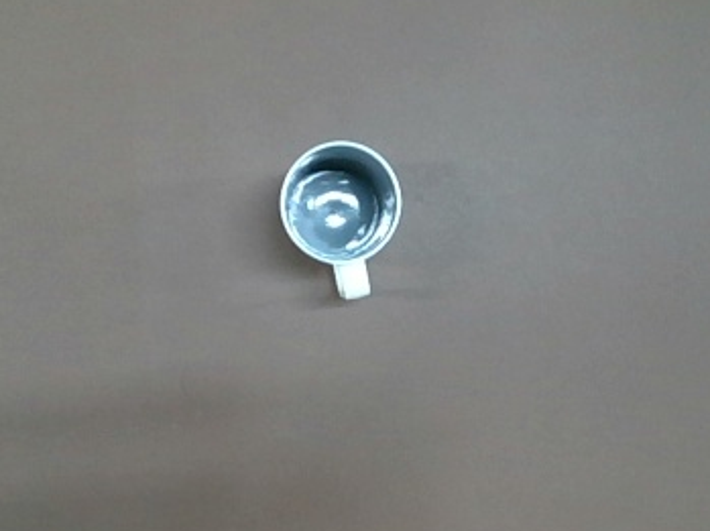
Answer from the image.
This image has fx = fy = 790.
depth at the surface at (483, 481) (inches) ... 25.0
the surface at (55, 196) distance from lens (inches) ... 24.1
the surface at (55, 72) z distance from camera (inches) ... 24.1
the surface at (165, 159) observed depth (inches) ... 24.4
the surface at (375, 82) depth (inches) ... 24.8
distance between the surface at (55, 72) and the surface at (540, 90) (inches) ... 14.9
